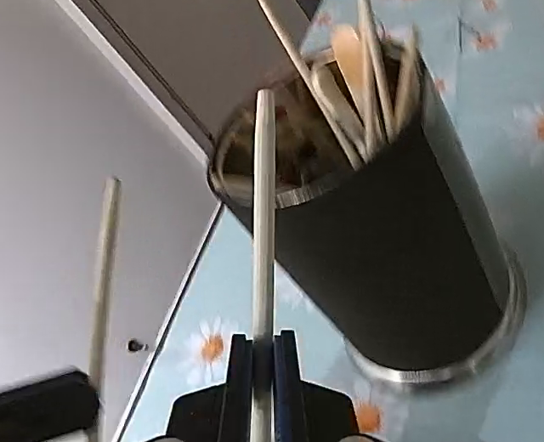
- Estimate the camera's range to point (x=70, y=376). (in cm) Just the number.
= 15.6
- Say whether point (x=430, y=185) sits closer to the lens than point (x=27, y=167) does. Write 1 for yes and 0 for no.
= 1
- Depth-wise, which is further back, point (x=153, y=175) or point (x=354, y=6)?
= point (x=153, y=175)
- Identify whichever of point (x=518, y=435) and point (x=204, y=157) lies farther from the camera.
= point (x=204, y=157)
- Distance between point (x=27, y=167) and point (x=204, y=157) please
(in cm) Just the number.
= 74.2
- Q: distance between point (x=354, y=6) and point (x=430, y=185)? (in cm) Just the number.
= 54.1
